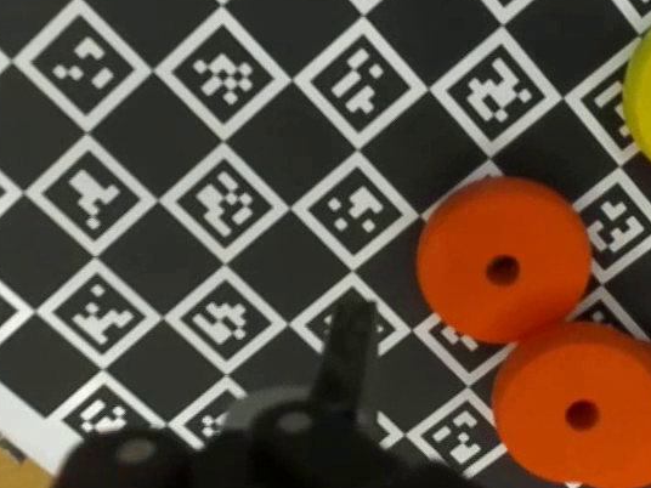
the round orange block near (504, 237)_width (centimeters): 3.7
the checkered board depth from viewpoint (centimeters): 17.8
